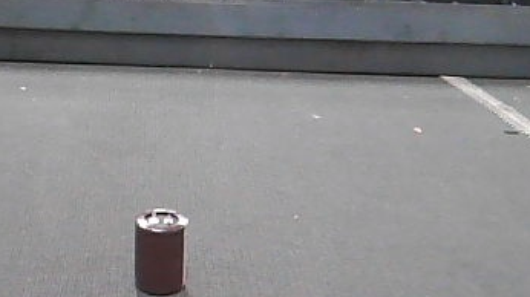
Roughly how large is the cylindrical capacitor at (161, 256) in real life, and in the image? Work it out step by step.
True span ≈ 5.0 cm
Edge pixels: (161, 208), (161, 294)
Apparent span = 294 - 208 = 86 px
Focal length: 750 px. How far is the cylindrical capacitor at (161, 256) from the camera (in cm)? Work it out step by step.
Depth = focal length · true span / apparent span = 750 · 5.0 / 86 = 43.6 cm
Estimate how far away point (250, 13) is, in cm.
90.9
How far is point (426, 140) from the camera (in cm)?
70.4
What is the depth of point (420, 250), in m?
0.498
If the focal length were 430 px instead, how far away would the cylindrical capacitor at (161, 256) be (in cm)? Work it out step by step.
Depth = focal length · true span / apparent span = 430 · 5.0 / 86 = 25.0 cm
